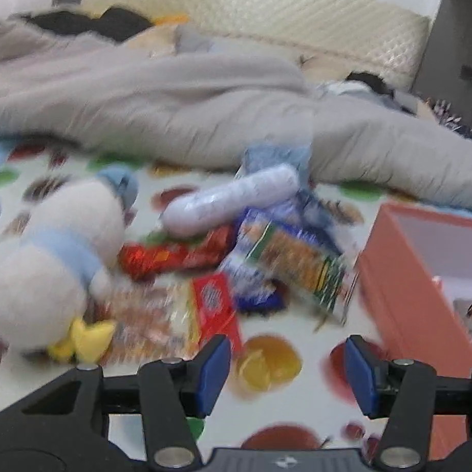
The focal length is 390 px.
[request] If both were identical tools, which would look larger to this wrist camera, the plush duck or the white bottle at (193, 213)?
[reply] the plush duck
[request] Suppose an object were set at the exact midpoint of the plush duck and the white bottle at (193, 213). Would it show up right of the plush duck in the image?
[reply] yes
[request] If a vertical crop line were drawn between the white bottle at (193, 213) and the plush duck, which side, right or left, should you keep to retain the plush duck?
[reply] left
